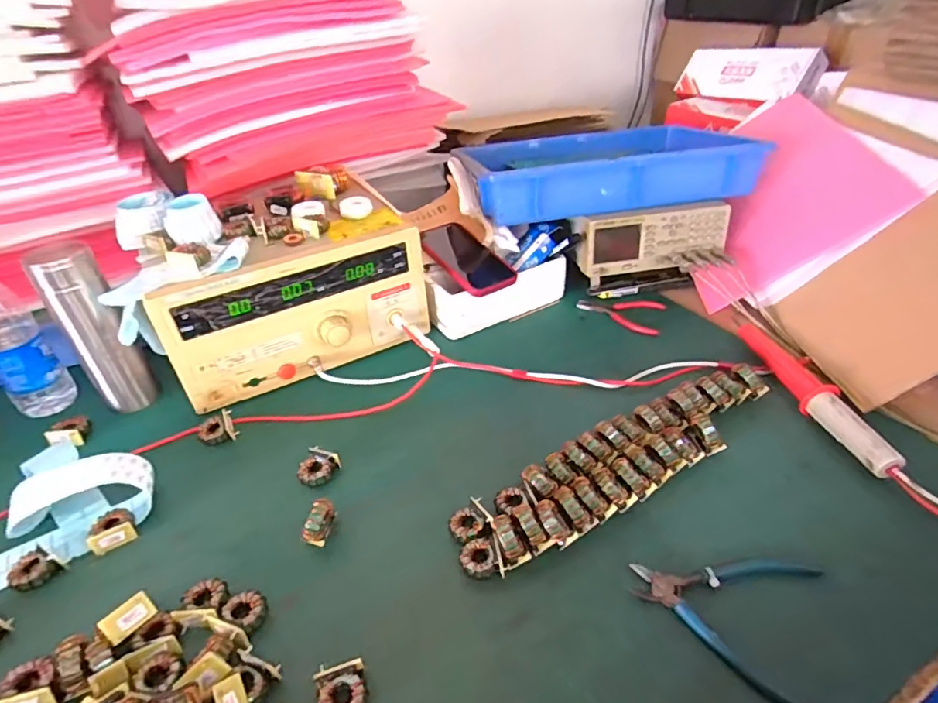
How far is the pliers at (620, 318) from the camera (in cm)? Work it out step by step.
Edge pixels: (577, 307), (658, 330)
Actual size across the view ≈ 12.5 cm
Size in the image = √((658 - 577)² + (330 - 307)²) = 84 px
Focal length ≈ 530 px
Distance = focal length · actual size / size in the image = 530 · 12.5 / 84 = 78.9 cm
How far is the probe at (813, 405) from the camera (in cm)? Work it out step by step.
Edge pixels: (738, 328), (900, 469)
Actual size across the view ≈ 25.1 cm
Size in the image = √((900 - 738)² + (469 - 328)²) = 215 px
Distance = focal length · actual size / size in the image = 530 · 25.1 / 215 = 61.9 cm
